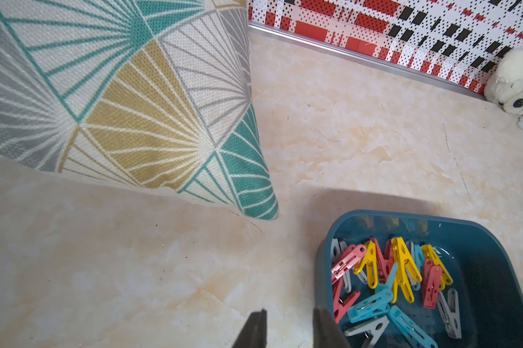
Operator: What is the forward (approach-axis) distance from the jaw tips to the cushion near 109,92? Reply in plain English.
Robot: 88 mm forward.
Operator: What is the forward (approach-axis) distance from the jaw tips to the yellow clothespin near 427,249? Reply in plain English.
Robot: 185 mm forward.
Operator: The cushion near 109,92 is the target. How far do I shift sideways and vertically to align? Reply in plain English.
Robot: Correction is 111 mm left and 79 mm up.
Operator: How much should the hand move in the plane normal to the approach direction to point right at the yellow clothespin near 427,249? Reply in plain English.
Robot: Go 195 mm right and 117 mm down.
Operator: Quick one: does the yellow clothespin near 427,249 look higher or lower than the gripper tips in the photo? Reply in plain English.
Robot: In the photo, the yellow clothespin near 427,249 appears higher than the gripper tips.
